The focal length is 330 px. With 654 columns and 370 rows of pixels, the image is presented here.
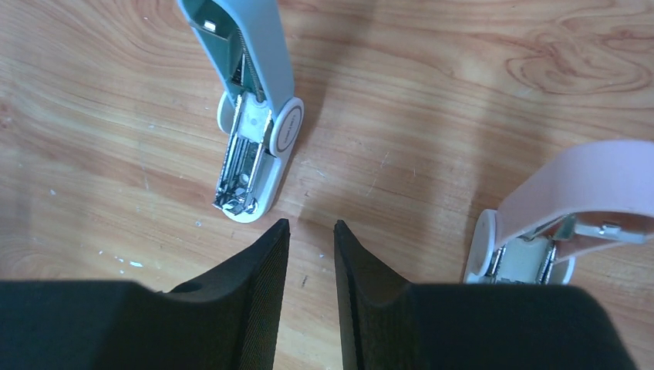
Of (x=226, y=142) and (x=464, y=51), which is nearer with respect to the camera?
(x=464, y=51)

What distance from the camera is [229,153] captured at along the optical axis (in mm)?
142

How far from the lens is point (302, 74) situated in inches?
5.78

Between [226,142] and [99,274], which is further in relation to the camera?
[99,274]

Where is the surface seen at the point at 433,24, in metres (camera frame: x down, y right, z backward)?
(-0.062, 0.043, -0.129)

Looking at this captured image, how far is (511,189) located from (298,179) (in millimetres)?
91

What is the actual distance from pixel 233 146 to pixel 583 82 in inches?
5.36

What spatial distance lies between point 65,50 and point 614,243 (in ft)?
0.827

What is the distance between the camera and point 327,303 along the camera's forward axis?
16.5 centimetres

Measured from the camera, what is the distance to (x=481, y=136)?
0.132 m

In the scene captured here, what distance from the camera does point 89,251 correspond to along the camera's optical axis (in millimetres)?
204

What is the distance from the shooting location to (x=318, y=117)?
149 mm

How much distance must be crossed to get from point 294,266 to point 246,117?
0.077 m

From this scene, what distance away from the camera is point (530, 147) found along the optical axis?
128mm

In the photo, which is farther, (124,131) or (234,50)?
(124,131)

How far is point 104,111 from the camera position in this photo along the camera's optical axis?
0.591ft

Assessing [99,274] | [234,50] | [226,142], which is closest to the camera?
[234,50]

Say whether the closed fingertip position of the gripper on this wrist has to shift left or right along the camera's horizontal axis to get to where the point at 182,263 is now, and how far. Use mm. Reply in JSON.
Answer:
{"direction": "left", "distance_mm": 74}

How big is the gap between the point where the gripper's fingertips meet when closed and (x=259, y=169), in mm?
34

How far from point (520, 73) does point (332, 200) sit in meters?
0.091

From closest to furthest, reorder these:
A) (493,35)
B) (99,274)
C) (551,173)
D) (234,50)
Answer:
(551,173)
(234,50)
(493,35)
(99,274)

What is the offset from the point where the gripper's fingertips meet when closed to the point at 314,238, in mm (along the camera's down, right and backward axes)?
(7, 1, -11)

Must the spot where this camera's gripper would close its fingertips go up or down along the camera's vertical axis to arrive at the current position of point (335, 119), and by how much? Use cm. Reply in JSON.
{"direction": "up", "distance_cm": 4.8}

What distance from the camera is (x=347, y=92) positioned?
143 mm

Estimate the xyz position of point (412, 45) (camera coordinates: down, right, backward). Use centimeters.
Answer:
(-5.5, 3.5, -13.3)

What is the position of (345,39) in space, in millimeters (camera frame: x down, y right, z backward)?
(-60, 9, -139)
